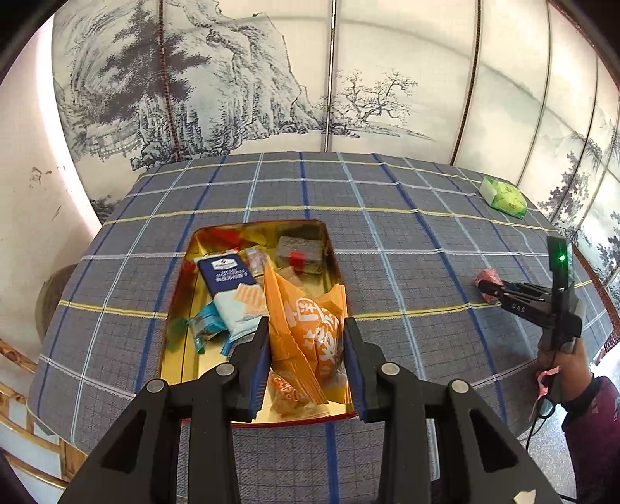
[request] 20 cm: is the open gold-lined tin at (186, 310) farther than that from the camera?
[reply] yes
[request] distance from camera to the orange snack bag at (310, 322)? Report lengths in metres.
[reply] 0.110 m
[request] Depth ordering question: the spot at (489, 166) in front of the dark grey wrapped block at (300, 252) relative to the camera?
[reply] no
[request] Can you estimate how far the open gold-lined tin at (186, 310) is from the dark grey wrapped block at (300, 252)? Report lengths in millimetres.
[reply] 158 mm
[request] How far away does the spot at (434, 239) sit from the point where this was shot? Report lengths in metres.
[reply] 0.367 m
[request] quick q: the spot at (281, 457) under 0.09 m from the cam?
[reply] no
